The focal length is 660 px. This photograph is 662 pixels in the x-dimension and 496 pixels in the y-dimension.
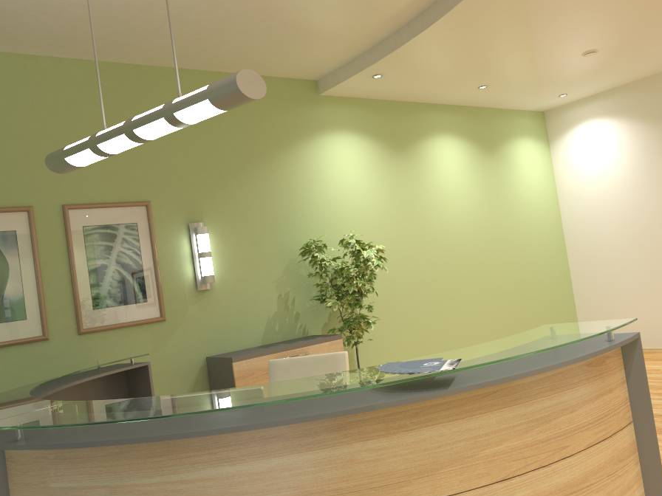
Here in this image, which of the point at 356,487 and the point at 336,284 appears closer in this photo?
the point at 356,487

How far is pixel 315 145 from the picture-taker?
21.5 ft

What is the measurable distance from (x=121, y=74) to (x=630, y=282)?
650cm

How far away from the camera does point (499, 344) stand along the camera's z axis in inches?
98.6

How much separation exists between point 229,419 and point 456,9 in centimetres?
389

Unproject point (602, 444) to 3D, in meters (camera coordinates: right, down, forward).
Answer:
(1.02, 0.74, 2.45)

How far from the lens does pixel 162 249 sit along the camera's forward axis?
5460 mm

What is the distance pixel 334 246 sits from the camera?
6.55m

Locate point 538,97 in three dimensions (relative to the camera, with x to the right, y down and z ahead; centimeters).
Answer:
(259, -188, 814)

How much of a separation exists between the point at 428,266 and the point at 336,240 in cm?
130

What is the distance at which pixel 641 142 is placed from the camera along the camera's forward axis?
26.3 ft

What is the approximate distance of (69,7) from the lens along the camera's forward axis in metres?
4.34

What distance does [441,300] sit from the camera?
7368 mm

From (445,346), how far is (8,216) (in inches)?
182

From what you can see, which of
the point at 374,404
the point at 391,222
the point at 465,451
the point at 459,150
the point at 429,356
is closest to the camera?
the point at 374,404

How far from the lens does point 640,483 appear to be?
262cm

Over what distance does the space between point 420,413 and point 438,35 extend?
4.09 meters

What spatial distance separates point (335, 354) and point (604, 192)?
235 inches

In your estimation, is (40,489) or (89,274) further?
(89,274)

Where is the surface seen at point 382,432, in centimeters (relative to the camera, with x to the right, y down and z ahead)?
(16, 59, 208)

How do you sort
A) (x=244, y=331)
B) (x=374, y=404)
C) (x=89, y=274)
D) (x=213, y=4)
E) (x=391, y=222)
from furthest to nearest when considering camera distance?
(x=391, y=222)
(x=244, y=331)
(x=89, y=274)
(x=213, y=4)
(x=374, y=404)

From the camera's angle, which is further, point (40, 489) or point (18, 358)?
point (18, 358)

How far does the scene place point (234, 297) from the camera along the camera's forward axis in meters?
5.80
